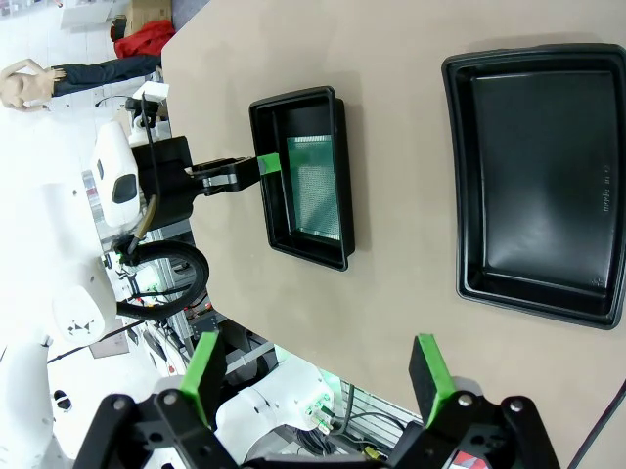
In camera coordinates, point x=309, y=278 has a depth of 46.3 centimetres.
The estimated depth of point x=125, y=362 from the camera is 268.2 centimetres.
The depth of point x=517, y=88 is 20.8 centimetres.
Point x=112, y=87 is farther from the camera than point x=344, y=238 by 225.2 centimetres.
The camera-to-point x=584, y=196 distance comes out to 19.7 centimetres.
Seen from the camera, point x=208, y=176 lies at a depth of 34.1 centimetres.
